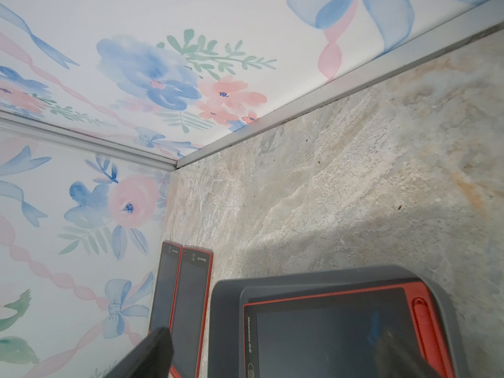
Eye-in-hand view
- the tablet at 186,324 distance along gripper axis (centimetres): 25.8
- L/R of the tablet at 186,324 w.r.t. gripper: left
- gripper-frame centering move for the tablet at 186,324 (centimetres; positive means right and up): -17.1, -32.0
